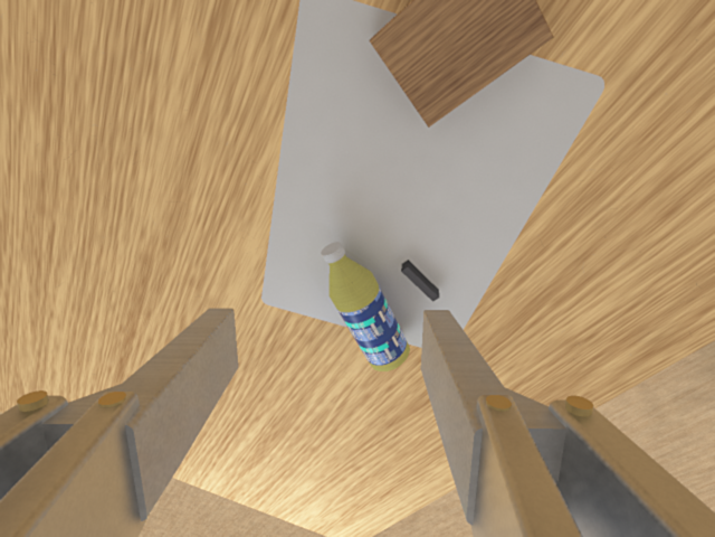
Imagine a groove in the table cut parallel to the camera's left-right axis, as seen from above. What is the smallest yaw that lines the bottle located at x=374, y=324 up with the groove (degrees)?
66°
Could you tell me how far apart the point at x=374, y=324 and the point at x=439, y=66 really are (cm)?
33.0 centimetres
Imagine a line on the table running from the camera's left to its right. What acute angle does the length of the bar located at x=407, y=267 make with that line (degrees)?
45°
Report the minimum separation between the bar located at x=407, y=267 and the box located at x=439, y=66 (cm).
19.4 centimetres
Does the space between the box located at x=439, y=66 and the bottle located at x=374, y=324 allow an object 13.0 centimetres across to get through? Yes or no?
yes
